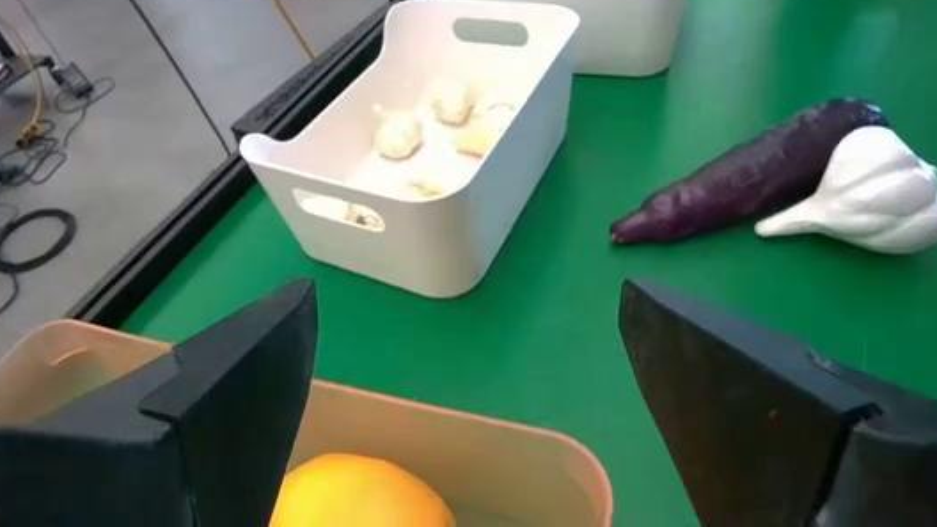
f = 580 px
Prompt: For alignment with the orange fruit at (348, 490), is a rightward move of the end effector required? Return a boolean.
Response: False

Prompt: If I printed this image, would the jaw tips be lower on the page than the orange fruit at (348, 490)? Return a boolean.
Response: False

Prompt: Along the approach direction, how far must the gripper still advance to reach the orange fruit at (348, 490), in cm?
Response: 5.9

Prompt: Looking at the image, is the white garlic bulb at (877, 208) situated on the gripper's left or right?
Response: right

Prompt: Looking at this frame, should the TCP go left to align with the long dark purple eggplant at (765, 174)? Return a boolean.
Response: False

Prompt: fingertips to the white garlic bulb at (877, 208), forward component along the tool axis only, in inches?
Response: 6.1

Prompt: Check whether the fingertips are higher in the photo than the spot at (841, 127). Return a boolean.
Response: False

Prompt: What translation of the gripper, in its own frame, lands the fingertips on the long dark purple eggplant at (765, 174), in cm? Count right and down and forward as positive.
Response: [17.4, 2.9, 19.8]

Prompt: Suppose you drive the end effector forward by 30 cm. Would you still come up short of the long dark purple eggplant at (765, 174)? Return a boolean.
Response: False

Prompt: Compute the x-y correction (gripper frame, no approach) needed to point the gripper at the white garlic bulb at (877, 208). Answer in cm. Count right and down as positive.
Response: [20.3, 3.3]

